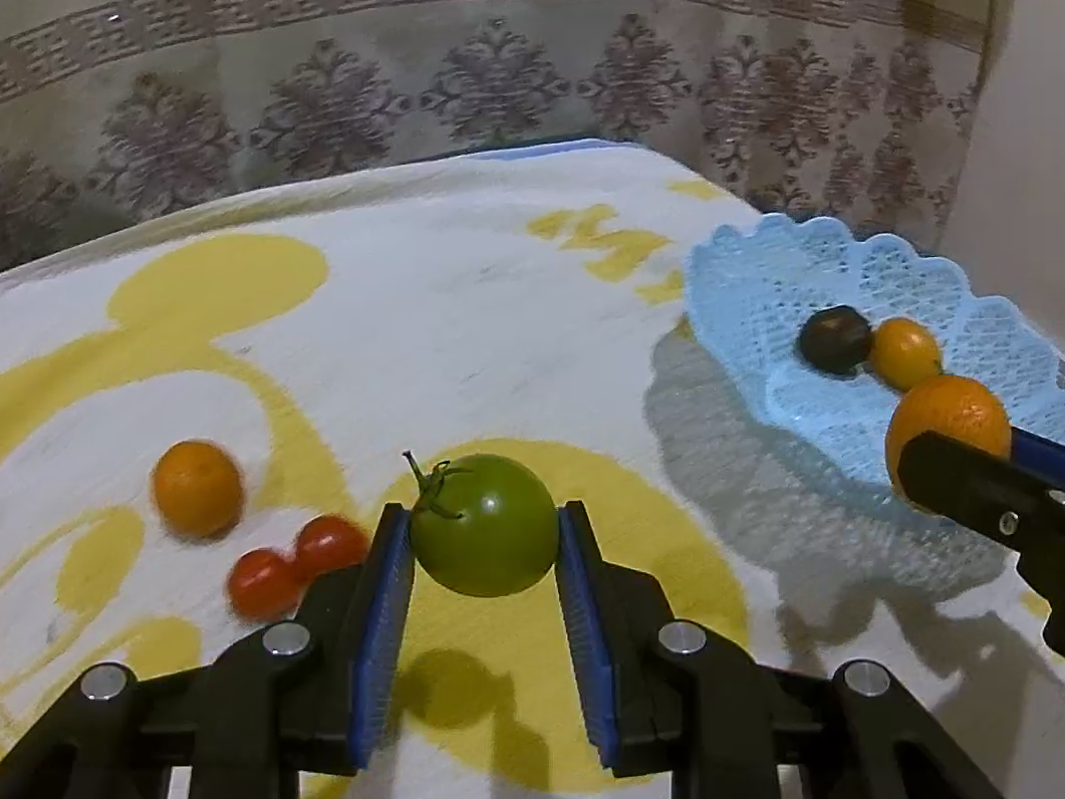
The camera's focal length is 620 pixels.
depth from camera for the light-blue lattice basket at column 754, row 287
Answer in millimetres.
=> 307 mm.
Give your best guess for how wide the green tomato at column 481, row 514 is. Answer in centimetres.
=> 2.8 cm.
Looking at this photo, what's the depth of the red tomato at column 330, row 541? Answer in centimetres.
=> 20.7 cm.
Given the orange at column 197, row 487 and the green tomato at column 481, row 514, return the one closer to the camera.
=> The green tomato.
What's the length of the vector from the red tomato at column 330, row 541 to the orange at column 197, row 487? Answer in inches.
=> 2.4 in.
